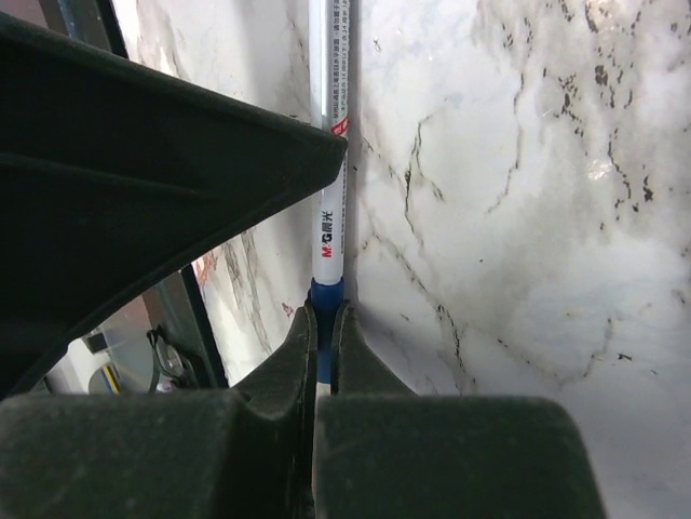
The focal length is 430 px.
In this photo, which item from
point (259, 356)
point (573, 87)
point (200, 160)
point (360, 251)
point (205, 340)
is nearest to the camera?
point (573, 87)

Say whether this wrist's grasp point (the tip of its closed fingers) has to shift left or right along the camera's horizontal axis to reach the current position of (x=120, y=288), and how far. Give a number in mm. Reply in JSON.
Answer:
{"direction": "left", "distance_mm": 49}

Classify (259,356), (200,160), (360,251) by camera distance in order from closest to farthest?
(200,160) → (360,251) → (259,356)

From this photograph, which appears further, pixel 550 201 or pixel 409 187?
pixel 409 187

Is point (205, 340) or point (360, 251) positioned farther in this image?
point (205, 340)

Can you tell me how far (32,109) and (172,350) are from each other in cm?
31.4

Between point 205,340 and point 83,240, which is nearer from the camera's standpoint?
point 83,240

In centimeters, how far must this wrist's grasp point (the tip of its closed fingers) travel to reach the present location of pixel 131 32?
19.0

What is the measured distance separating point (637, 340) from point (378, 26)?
0.295ft

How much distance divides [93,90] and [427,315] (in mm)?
98

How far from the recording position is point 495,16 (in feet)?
0.268

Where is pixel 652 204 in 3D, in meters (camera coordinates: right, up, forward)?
(0.053, 0.010, 0.072)

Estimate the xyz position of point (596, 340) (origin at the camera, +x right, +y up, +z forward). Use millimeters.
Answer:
(52, -16, 88)

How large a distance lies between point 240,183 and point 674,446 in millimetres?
110

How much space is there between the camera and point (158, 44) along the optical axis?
0.654 feet

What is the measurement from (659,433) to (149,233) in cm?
11.9

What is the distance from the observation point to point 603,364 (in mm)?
88

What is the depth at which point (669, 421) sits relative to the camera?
8.2cm

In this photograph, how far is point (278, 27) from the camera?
0.429 feet

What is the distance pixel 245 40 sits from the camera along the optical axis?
14.6cm

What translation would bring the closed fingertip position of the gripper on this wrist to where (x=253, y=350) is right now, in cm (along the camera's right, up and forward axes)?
(-4.7, -3.0, 8.7)

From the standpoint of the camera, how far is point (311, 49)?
4.45 inches

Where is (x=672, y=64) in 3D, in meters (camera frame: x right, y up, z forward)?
(0.050, 0.030, 0.065)

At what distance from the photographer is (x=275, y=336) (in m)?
0.207

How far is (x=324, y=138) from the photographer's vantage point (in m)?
0.112

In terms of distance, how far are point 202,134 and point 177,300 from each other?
247 mm

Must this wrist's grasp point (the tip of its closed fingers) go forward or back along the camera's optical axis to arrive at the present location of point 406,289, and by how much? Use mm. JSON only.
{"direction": "back", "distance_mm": 23}
